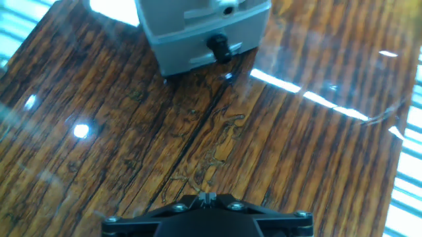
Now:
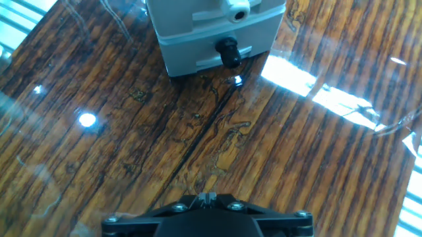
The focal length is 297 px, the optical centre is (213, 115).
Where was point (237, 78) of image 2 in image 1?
[229, 74]
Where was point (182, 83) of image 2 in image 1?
[177, 82]
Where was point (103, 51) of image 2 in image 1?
[97, 55]
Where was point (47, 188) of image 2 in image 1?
[50, 187]
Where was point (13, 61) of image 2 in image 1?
[9, 69]
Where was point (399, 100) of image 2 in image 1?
[384, 87]
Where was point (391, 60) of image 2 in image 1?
[375, 50]
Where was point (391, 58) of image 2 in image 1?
[374, 48]
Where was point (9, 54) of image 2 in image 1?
[5, 62]
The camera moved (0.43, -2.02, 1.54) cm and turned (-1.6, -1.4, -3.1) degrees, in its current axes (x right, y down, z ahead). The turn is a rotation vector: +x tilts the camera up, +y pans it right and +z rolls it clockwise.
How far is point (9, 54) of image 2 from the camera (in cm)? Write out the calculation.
Same point in image 1: (5, 62)
Lens distortion: small
Corrected for the turn = (5, 62) rotated by (1.6, 1.4, 3.1) degrees = (18, 43)
Parallax in y = 43 - 54 = -11 px
Pixels from centre = 43 - 115 = -72 px
Depth = (focal length × move down - pixels from centre × move ahead) / parallax = (297 × (-2.02) - (-72) × 1.54) / (-11) = (-599.94 - (-110.88)) / (-11) = -489.06 / (-11) = 44.5 cm
